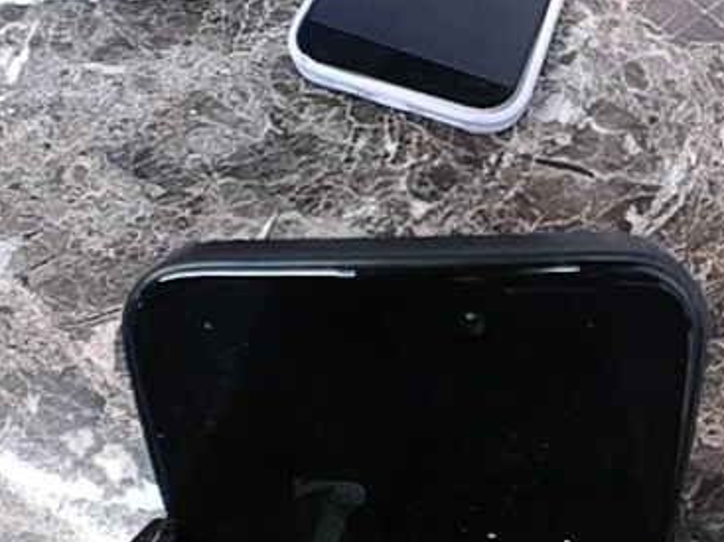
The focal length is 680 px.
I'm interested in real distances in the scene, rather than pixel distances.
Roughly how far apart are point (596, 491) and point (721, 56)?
0.169 meters

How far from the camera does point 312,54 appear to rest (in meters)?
0.193

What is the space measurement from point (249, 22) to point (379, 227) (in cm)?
8.6

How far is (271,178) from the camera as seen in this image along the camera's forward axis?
7.71 inches

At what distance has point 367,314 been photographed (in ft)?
0.247

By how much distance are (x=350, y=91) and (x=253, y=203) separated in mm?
43

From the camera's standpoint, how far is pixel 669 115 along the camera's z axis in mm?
185

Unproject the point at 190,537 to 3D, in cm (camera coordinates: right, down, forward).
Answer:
(-2.5, 3.8, 9.0)

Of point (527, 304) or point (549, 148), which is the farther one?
point (549, 148)

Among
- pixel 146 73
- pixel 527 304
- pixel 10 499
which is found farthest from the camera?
pixel 146 73

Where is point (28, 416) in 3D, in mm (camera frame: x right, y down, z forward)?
(-101, 45, 185)

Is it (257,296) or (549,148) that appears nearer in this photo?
(257,296)

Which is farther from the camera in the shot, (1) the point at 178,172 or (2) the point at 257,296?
(1) the point at 178,172

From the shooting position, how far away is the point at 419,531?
84 mm

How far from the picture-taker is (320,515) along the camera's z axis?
0.281ft

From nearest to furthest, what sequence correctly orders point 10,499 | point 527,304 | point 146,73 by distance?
point 527,304 < point 10,499 < point 146,73

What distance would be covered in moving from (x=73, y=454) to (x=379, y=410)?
0.452 ft

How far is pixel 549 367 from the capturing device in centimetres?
7.5

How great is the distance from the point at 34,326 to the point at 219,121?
8.6cm

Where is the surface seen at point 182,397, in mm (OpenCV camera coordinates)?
(-23, 16, 82)

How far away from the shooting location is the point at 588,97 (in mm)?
190

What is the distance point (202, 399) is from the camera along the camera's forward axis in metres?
0.082
